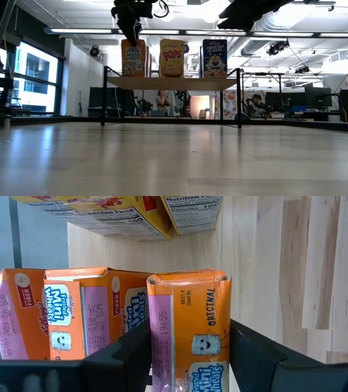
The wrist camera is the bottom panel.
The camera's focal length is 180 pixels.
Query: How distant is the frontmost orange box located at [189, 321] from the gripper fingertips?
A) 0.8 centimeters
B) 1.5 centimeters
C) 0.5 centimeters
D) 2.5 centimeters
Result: D)
